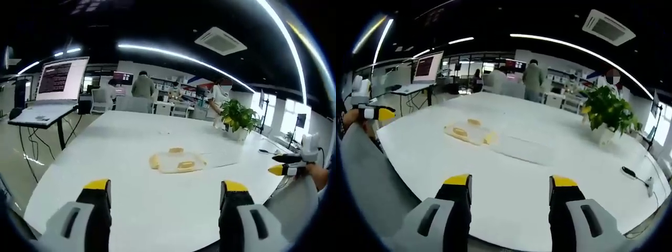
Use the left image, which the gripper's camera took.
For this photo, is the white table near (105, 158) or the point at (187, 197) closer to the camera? The point at (187, 197).
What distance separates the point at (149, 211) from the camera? It's roughly 18.4 centimetres from the lens.
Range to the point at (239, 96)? It's about 556.2 centimetres away.
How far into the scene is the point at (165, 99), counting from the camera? 531.1 centimetres, roughly.
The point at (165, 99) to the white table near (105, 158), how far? Best guess: 523.9 centimetres.
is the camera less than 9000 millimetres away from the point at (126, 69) Yes
